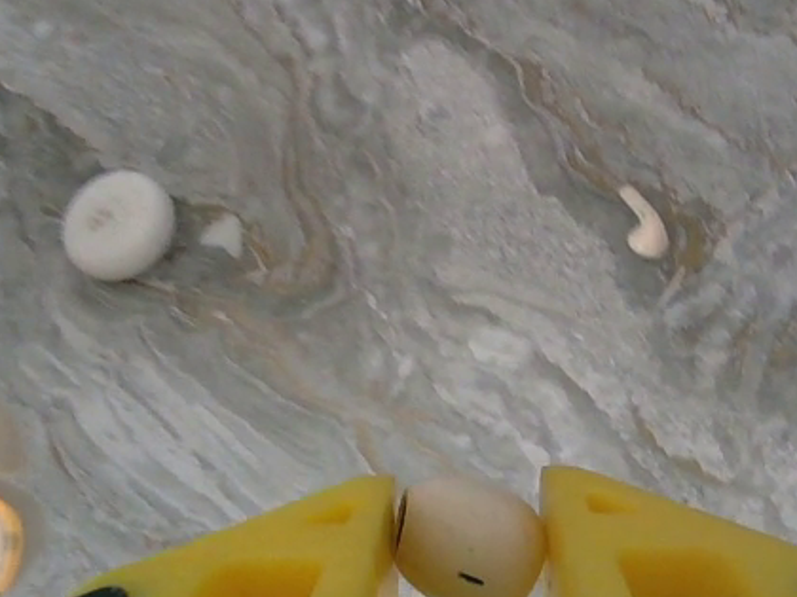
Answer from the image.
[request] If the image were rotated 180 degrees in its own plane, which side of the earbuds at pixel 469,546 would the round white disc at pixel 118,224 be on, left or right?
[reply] Right
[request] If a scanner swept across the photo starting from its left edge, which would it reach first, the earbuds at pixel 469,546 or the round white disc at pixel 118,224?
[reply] The round white disc
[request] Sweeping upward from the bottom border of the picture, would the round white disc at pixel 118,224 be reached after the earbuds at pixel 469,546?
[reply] Yes
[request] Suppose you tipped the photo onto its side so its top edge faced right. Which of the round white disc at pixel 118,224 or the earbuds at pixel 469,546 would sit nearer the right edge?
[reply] The round white disc
